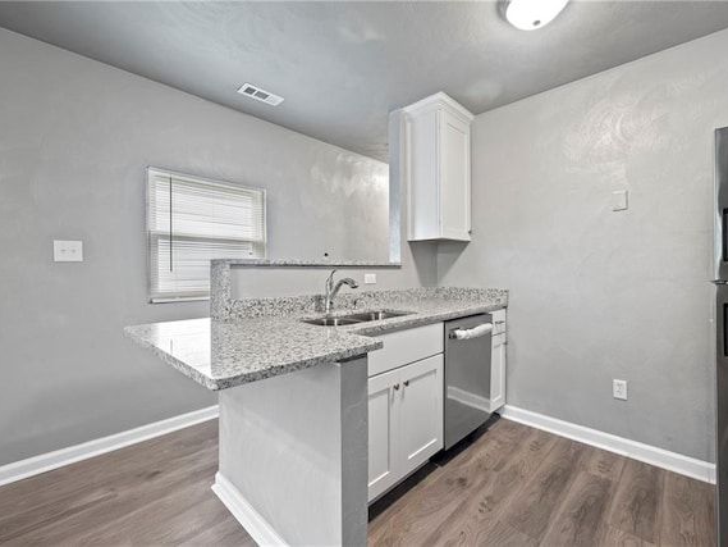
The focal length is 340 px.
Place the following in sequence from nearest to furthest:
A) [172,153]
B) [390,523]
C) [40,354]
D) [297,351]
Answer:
[297,351], [390,523], [40,354], [172,153]

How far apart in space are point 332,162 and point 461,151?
52.5 inches

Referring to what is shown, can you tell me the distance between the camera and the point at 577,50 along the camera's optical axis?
1.91 meters

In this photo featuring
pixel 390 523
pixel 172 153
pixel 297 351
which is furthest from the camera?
pixel 172 153

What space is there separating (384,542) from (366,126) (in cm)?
287

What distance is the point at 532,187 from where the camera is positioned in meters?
2.40

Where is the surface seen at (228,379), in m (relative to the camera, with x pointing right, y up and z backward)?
(-0.30, -0.23, -0.75)

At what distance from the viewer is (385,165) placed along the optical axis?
13.3ft

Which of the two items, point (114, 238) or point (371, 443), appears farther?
point (114, 238)

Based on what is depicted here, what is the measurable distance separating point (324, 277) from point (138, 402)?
1.47m

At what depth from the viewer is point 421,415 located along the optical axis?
1742mm

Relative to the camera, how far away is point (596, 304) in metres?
2.14

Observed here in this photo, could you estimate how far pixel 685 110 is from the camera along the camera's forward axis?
183 cm

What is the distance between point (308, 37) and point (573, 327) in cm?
238

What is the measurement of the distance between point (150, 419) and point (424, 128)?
2.78 metres

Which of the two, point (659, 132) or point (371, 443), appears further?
point (659, 132)

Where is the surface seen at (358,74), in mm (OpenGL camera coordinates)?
(-32, 1276, -2174)

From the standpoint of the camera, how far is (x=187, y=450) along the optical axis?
2.06 m

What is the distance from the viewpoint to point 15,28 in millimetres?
1760

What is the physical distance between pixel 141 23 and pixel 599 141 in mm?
2674

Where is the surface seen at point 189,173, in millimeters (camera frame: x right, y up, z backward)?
(-1234, 709, -2408)

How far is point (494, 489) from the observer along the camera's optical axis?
168 cm
